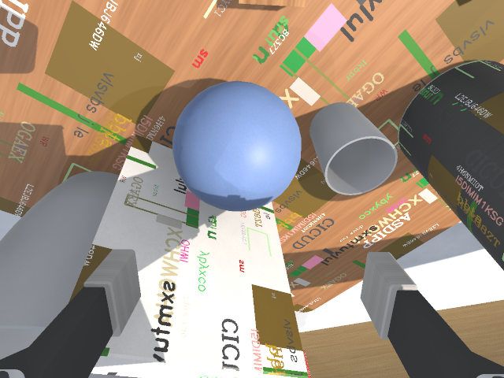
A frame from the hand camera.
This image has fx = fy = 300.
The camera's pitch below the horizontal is 49 degrees.
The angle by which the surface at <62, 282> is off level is 89 degrees.
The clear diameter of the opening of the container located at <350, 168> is 4 cm.
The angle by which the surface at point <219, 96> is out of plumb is 12 degrees.
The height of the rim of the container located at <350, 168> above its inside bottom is 4 cm.
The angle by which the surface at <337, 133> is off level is 87 degrees.
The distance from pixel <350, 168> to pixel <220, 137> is 10 cm.
